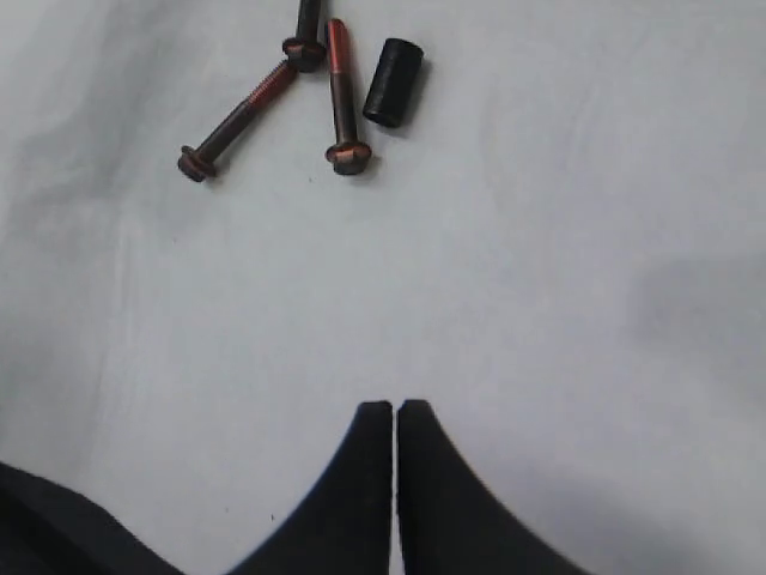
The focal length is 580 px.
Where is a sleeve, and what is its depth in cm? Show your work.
Position in the image: (395, 82)
Endpoints: (380, 125), (408, 41)
Apparent span = sqrt((408 - 380)^2 + (125 - 41)^2) = 89 px
Actual span: about 3.2 cm
Depth = focal length * actual span / apparent span = 580 * 3.2 / 89 = 20.9 cm
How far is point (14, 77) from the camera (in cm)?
31.1
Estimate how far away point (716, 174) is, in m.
0.19
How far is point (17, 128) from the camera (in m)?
0.31
